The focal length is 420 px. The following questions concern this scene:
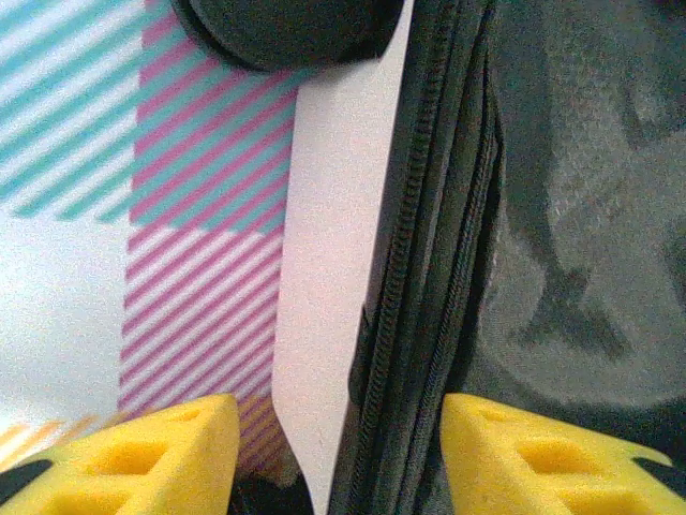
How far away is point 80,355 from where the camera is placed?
16.3cm

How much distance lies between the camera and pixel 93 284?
156mm

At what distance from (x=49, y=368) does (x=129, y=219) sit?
2.59 inches

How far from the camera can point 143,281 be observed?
164mm

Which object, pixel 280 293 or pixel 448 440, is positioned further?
pixel 280 293

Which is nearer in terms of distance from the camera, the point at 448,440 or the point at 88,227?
the point at 448,440

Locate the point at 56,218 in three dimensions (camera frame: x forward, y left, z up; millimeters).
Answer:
(143, 96, 14)

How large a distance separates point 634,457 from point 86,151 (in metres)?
0.16

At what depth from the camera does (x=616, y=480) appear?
0.06m

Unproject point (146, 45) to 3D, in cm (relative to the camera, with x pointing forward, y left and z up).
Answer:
(13.7, 6.3, 7.0)

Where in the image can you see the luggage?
[429,258]

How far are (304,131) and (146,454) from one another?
4.72 inches

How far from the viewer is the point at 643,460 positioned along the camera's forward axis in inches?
2.45

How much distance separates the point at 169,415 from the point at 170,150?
104mm

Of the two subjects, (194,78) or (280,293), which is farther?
(280,293)

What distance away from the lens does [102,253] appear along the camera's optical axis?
0.503ft

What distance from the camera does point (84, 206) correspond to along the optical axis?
14.5 centimetres

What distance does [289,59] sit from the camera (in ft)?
0.40
